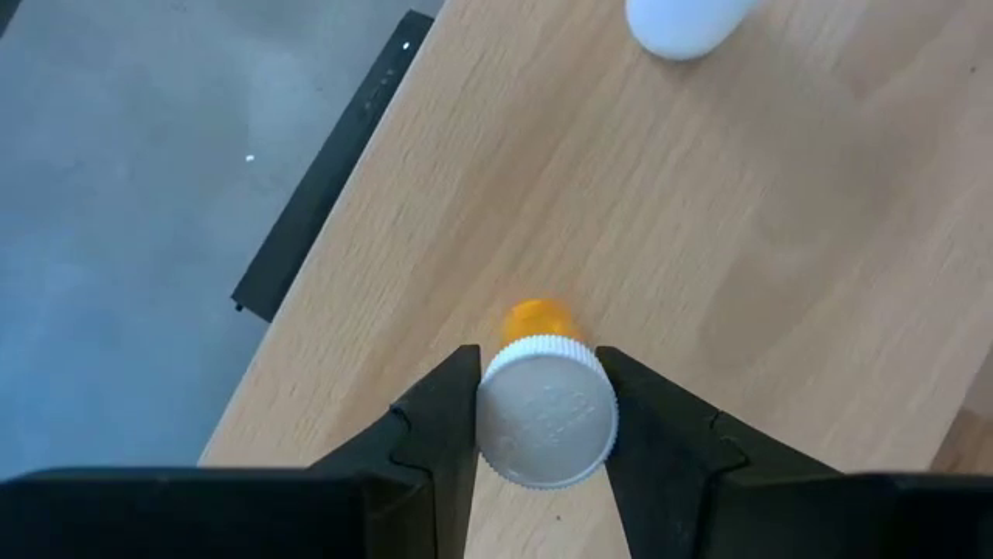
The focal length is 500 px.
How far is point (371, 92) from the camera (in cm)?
70.9
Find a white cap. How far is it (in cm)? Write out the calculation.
Pixel: (546, 401)
Opposite edges: (547, 336), (547, 488)
Size in the image = 488 - 336 = 152 px
Physical size ≈ 2.7 cm
Distance = focal length × physical size / size in the image = 500 × 2.7 / 152 = 8.9 cm
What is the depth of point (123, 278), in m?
1.177
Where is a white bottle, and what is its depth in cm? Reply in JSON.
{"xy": [680, 28], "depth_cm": 13.6}
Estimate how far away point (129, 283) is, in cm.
117.7
